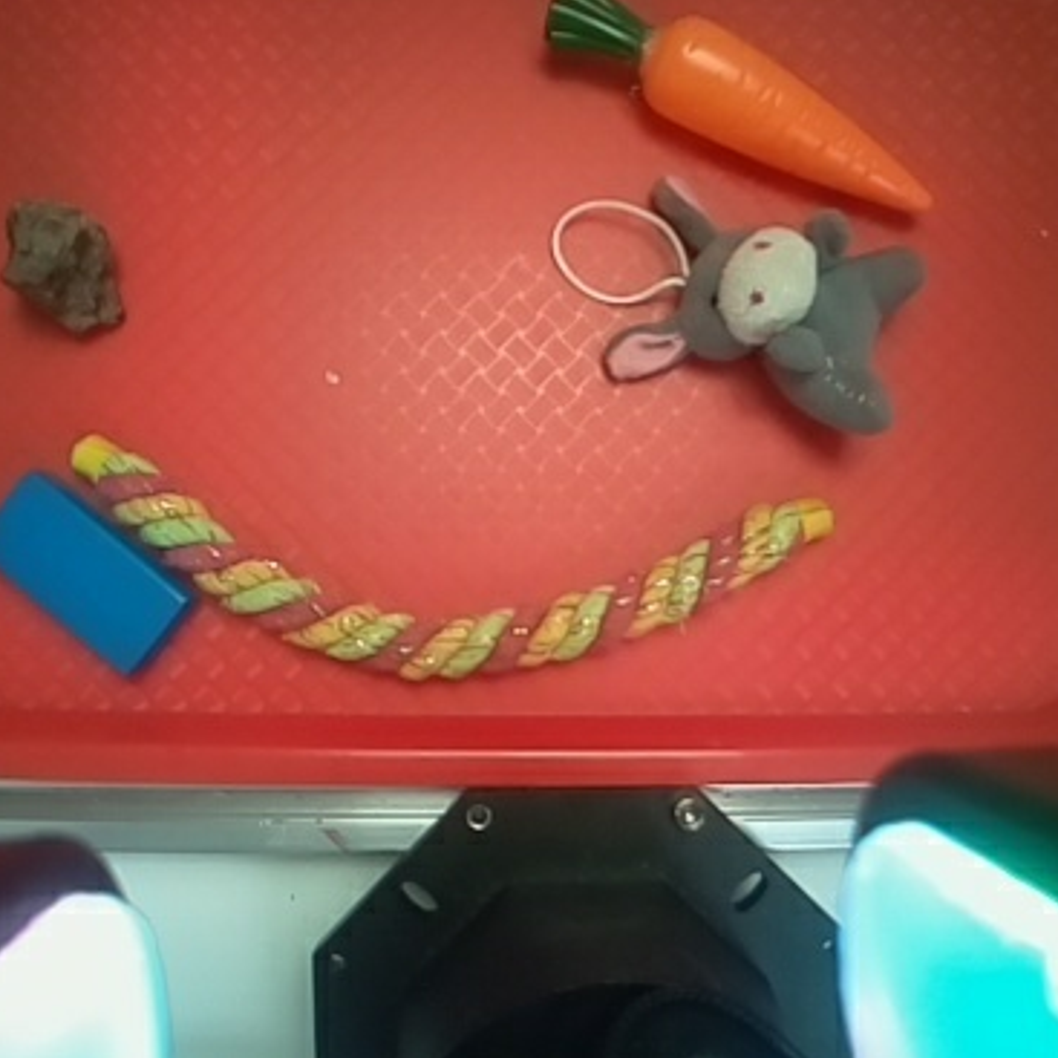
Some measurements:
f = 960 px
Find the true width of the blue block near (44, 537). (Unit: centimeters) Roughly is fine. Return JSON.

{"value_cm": 3}

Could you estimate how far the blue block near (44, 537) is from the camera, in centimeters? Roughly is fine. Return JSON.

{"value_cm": 27}

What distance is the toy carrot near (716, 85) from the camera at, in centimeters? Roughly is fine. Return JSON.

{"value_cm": 27}

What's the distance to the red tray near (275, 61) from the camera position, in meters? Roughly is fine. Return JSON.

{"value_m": 0.29}

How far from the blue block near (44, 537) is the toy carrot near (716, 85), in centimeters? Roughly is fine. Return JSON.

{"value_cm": 23}

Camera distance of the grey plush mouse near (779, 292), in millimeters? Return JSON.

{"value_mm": 251}

